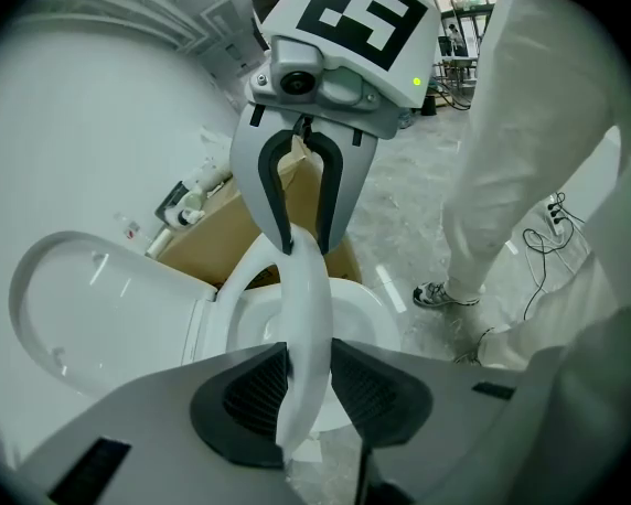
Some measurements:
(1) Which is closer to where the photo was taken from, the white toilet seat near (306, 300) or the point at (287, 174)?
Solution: the white toilet seat near (306, 300)
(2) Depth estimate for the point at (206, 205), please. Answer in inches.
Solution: 18.9 in
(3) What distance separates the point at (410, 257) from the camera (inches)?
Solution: 30.1 in
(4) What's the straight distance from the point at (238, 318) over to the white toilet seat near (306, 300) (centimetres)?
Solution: 40.0 cm
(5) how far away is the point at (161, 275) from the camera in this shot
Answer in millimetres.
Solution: 367 mm
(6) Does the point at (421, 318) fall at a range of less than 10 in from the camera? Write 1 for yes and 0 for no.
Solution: 0
